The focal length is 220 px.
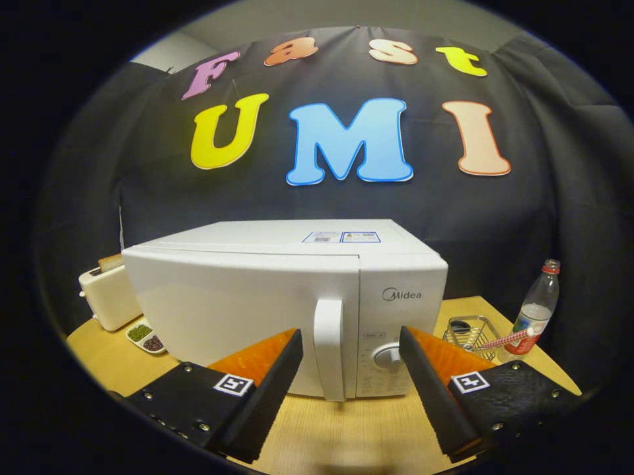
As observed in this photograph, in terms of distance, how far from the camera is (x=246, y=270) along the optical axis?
0.159 metres

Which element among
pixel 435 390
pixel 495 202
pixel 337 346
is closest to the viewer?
pixel 435 390

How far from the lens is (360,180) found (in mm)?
531

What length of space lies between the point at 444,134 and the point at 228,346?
673mm

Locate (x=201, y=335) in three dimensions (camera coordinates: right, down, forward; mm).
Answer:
(-134, 120, 193)

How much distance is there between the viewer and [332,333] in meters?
0.135

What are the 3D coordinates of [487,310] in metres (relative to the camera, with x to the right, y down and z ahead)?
(0.384, 0.194, 0.356)

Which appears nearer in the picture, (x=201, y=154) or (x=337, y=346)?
(x=337, y=346)

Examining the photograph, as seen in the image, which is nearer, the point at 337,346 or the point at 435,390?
the point at 435,390

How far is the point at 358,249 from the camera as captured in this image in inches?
6.99

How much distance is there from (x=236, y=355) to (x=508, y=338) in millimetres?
279

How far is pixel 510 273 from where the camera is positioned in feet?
1.363

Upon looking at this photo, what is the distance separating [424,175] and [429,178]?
0.047 ft

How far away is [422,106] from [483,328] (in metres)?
0.643

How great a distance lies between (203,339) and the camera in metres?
0.194

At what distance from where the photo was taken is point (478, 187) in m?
0.429

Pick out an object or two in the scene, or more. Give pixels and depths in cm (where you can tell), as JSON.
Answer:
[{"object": "control dial", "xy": [386, 356], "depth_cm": 15.7}, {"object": "plastic bottle", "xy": [538, 307]}]

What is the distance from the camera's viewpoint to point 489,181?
0.415 m
